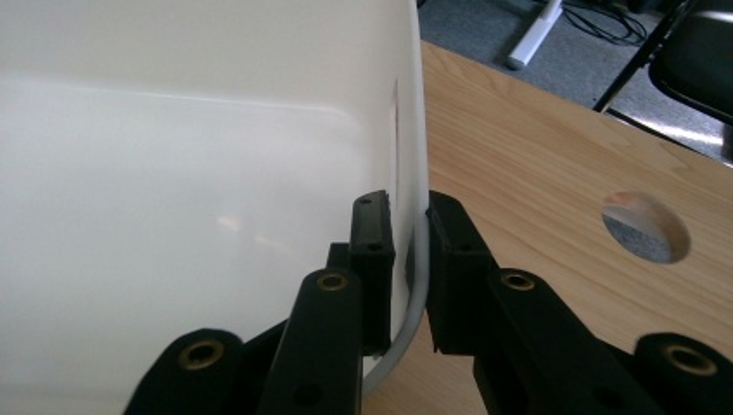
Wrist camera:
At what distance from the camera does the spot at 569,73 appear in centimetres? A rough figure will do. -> ~136 cm
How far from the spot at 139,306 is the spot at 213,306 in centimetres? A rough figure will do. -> ~3 cm
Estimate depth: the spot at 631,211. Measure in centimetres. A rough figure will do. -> ~24 cm
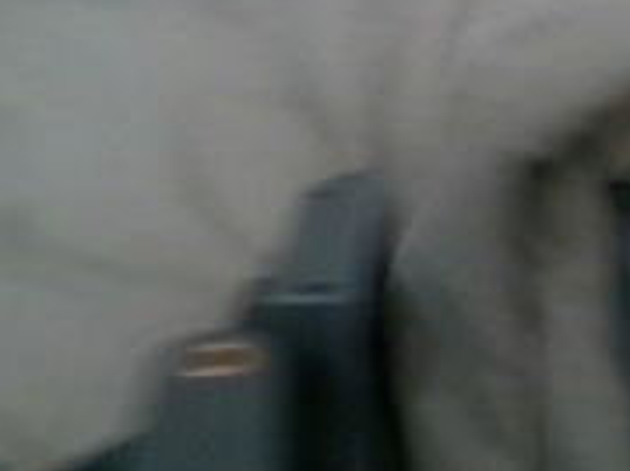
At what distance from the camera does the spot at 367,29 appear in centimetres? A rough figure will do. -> ~12 cm
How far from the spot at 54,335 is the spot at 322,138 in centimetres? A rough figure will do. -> ~4 cm
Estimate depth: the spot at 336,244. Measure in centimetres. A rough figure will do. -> ~8 cm
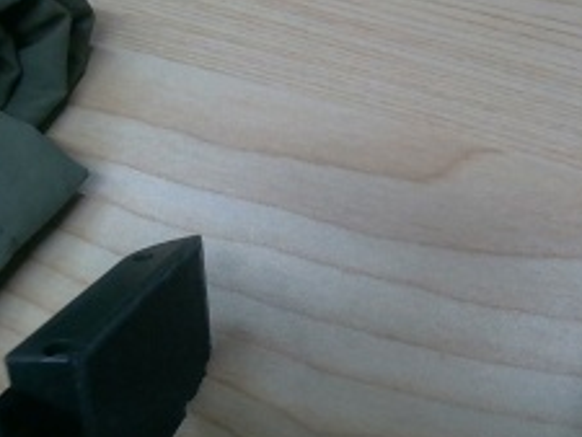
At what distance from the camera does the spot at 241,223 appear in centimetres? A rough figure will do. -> ~12 cm
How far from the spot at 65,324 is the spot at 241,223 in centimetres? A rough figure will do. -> ~5 cm
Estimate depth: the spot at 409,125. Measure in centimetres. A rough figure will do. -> ~12 cm
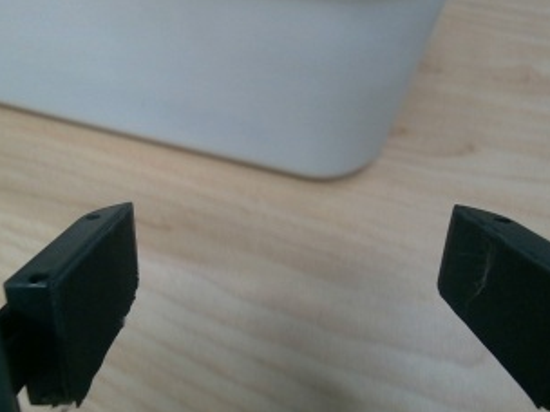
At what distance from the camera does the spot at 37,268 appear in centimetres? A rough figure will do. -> ~6 cm
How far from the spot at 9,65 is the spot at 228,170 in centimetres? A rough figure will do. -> ~11 cm
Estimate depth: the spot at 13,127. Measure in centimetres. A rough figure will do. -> ~20 cm
